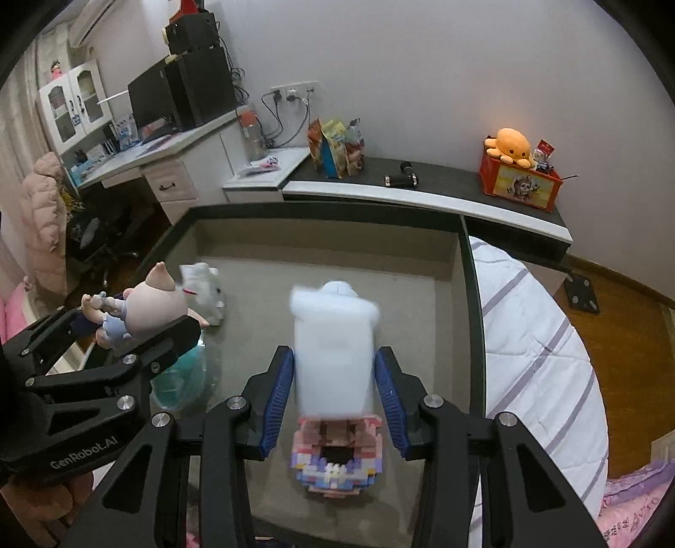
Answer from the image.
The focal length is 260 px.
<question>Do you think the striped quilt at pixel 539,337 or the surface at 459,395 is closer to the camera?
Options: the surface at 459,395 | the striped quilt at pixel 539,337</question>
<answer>the surface at 459,395</answer>
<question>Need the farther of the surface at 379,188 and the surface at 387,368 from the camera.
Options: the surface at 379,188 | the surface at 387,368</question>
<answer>the surface at 379,188</answer>
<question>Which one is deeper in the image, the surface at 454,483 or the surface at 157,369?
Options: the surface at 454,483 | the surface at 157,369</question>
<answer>the surface at 157,369</answer>
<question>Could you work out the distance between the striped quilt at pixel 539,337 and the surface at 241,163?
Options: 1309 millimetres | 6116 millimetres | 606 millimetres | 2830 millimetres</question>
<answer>1309 millimetres</answer>
